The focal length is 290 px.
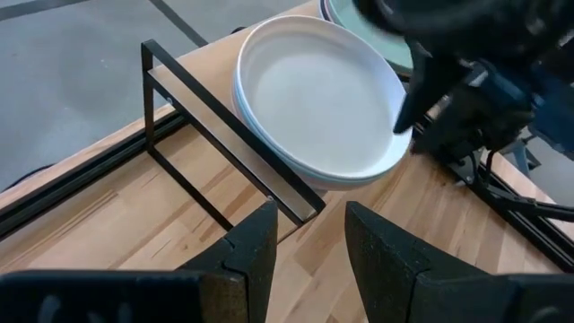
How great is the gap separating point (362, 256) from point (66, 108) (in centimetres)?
153.0

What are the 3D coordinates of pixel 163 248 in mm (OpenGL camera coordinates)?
(-146, -98, -336)

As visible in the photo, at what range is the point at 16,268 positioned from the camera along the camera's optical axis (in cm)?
28.0

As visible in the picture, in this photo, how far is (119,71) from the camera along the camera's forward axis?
1413 millimetres

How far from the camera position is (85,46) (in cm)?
140.6

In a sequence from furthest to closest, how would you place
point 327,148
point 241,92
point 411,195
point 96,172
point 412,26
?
point 411,195
point 96,172
point 327,148
point 241,92
point 412,26

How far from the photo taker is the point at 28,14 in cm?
136.9

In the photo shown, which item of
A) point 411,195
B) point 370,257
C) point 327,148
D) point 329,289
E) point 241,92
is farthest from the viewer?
point 411,195

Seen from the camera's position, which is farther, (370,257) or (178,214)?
(178,214)

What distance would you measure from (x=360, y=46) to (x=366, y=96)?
0.06 meters

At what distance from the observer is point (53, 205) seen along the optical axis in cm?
31.3

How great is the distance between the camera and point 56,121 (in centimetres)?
119.3

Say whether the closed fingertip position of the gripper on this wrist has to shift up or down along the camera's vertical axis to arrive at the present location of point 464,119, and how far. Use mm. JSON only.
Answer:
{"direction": "up", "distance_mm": 50}

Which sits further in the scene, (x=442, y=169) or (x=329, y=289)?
(x=442, y=169)

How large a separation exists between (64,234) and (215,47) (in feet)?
0.84

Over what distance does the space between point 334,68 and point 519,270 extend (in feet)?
1.76

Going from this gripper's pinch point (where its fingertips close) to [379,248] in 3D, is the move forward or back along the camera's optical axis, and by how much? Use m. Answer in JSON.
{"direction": "back", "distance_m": 0.035}

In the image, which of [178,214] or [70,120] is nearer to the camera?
[178,214]

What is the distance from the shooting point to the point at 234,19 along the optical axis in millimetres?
1929

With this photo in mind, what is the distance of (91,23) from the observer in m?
1.48

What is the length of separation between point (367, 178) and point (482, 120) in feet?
0.31

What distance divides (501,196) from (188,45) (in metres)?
1.66

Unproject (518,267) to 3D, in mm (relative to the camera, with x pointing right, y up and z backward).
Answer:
(434, -196, -542)

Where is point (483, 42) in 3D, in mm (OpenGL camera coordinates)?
(108, 67, -159)

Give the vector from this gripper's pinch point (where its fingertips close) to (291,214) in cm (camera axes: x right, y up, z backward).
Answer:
(-0.8, -2.5, -14.5)

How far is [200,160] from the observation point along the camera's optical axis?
1.333ft

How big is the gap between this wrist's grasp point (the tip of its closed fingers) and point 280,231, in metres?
0.30
